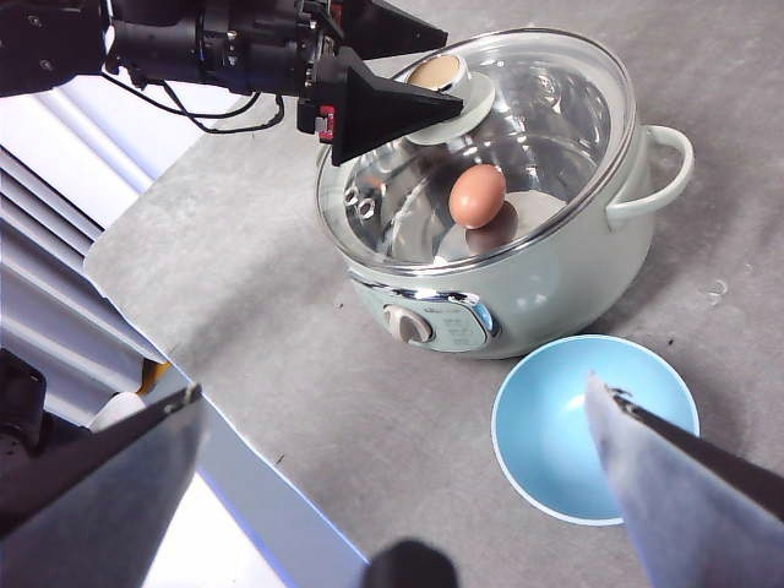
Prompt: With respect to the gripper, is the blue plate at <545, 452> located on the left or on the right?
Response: Right

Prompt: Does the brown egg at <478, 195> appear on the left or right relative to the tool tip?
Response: Right

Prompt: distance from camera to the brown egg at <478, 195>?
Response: Roughly 43.8 cm

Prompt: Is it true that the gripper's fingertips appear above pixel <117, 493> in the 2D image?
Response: Yes

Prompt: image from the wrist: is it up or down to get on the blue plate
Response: Down

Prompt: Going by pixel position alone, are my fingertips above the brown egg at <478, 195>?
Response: No

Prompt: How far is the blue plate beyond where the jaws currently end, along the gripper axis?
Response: Roughly 19.5 cm

